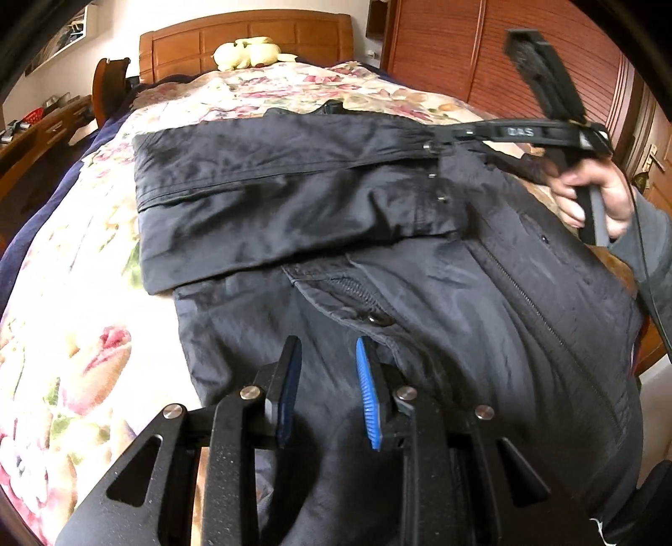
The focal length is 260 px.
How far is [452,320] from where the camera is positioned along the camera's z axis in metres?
0.16

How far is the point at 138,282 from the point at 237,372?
0.14 meters

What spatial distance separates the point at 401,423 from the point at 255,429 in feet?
0.14

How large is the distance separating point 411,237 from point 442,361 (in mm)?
112

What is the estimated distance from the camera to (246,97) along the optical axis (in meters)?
0.67

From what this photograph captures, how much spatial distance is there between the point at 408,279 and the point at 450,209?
80mm

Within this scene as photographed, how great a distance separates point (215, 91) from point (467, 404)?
48.49 inches

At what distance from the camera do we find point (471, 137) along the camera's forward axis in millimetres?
169

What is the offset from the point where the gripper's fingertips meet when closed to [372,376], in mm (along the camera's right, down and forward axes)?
(15, -1, -42)

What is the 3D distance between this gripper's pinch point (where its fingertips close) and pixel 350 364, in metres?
0.03

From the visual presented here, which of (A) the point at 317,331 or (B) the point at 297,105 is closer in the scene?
(A) the point at 317,331

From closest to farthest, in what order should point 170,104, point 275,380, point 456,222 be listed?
point 275,380, point 456,222, point 170,104

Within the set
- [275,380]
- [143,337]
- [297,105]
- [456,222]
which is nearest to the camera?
[275,380]

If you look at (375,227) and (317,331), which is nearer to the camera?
(317,331)

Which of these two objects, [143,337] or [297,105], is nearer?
[143,337]

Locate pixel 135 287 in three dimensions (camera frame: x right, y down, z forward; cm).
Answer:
(-17.0, 0.4, 18.1)

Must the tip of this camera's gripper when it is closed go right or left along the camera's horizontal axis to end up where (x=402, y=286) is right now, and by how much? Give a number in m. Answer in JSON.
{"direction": "right", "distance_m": 0.051}

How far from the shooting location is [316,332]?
159 millimetres

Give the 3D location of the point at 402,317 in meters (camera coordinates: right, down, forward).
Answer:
(0.048, 0.023, 0.165)

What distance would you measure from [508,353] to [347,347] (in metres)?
0.11

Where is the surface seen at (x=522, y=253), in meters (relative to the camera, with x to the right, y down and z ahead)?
(0.187, -0.028, 0.200)

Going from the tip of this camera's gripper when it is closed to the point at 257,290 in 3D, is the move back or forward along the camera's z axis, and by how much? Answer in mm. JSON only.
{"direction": "forward", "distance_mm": 44}

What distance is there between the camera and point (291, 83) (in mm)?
880

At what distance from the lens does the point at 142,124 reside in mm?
559

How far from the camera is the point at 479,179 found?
327 mm

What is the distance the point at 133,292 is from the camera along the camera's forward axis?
0.18 metres

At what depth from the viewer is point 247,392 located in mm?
77
